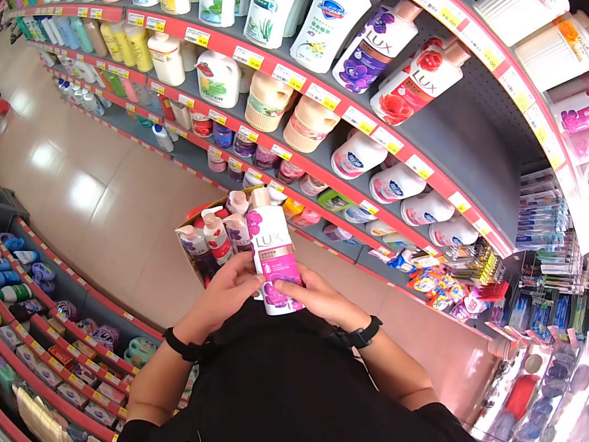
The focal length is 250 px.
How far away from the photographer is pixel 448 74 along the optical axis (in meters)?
0.263

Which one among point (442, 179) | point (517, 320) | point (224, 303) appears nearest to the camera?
point (224, 303)

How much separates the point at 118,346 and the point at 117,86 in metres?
1.225

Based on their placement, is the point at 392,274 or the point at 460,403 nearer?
the point at 392,274

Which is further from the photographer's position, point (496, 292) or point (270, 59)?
point (496, 292)

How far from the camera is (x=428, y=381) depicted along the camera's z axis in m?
0.338

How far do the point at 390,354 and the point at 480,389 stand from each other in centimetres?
288.3

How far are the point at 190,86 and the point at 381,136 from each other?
556 millimetres

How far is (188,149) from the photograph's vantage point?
119.1 cm

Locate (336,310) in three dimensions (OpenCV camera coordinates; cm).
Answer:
(6.5, 13.9, 36.9)

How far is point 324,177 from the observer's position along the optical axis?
2.432 feet

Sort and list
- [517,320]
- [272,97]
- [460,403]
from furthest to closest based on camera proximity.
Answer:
1. [460,403]
2. [517,320]
3. [272,97]

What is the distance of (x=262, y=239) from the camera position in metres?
0.402

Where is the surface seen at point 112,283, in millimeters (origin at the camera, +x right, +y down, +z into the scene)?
(-1177, 389, 1262)

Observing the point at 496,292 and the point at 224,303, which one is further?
the point at 496,292

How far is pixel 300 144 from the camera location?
0.673 metres

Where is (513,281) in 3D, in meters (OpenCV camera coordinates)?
(1.357, 0.359, 1.073)

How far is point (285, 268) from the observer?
0.398m

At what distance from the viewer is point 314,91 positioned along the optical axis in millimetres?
408

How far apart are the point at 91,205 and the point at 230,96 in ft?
4.381

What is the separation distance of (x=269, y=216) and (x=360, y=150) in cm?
31.7

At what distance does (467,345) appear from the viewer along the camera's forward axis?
5.693 feet

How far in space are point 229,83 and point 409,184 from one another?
51.8 centimetres
